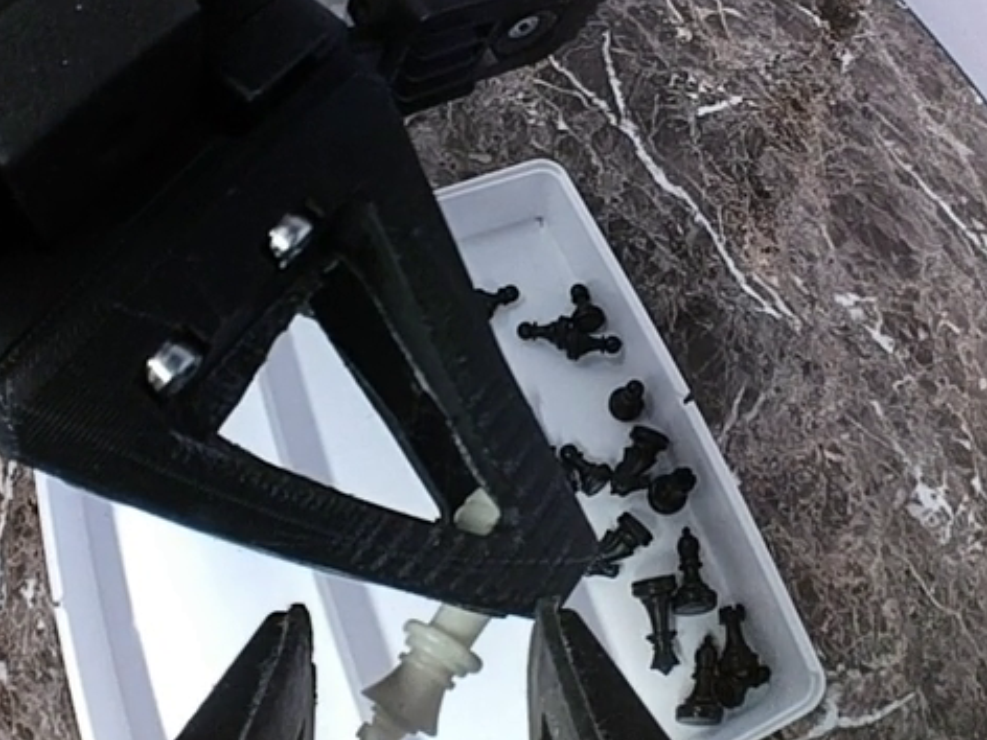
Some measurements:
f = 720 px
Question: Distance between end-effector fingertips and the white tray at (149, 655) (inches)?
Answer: Roughly 8.9 inches.

